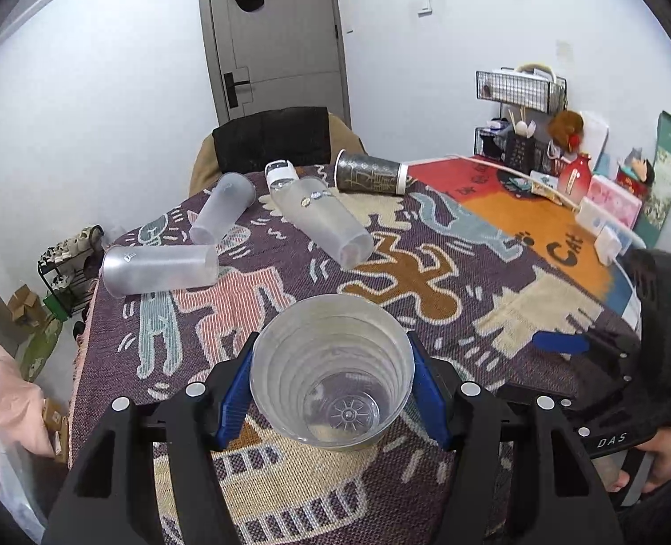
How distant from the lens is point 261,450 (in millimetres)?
192

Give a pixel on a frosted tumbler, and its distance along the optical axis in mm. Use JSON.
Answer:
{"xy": [161, 270], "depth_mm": 333}

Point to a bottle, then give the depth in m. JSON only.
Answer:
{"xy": [281, 176], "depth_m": 0.492}

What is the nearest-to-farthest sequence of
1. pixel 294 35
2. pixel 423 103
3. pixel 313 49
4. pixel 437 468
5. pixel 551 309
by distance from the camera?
1. pixel 437 468
2. pixel 551 309
3. pixel 423 103
4. pixel 294 35
5. pixel 313 49

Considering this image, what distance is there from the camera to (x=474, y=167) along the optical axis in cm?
64.9

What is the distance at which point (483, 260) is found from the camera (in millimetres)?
349

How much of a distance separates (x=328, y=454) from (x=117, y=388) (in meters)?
0.261

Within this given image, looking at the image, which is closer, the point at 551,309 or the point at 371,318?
the point at 371,318

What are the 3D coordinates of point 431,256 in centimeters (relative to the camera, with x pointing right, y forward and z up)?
(13.6, 36.8, 2.2)

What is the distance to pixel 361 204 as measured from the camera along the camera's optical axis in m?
0.497

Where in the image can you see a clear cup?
(332, 375)

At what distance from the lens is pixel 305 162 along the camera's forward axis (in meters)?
0.666

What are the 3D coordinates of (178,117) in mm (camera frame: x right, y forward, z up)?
(-953, 1264, 938)

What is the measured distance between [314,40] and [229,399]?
1963 millimetres

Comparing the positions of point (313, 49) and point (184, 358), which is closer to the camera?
point (184, 358)

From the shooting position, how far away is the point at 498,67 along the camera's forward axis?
617 mm

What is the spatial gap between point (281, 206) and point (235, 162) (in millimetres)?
315

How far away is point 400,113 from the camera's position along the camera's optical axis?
1.242 metres

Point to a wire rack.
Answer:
(521, 88)

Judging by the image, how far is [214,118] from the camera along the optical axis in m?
1.376

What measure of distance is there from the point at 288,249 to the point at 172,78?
5.188 feet

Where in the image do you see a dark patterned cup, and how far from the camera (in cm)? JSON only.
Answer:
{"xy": [370, 173], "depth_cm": 48.6}
